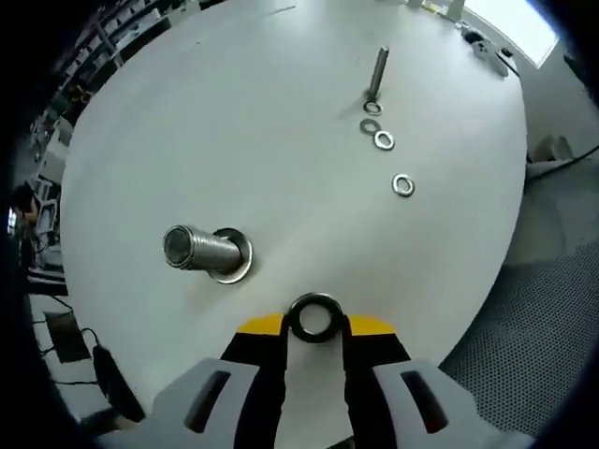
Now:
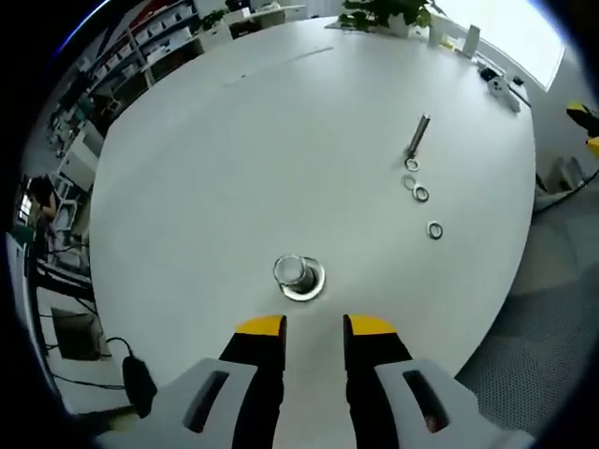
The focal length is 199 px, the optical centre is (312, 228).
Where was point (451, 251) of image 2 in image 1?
[425, 212]
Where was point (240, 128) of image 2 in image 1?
[185, 90]
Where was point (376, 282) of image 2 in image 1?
[322, 251]
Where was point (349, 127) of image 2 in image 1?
[301, 74]
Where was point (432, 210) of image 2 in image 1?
[399, 160]
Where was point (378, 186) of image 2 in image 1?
[329, 132]
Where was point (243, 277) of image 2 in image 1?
hidden
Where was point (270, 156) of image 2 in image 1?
[208, 112]
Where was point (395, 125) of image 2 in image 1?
[357, 71]
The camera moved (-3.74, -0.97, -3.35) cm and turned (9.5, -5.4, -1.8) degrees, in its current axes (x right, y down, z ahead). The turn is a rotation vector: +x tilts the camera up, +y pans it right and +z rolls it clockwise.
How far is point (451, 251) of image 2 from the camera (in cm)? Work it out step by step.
In image 1: (425, 212)
Lens distortion: too large to triangulate
Estimated depth: about 16.4 cm
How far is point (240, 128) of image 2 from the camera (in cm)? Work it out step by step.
In image 1: (185, 90)
Lens distortion: too large to triangulate
Estimated depth: about 24.3 cm
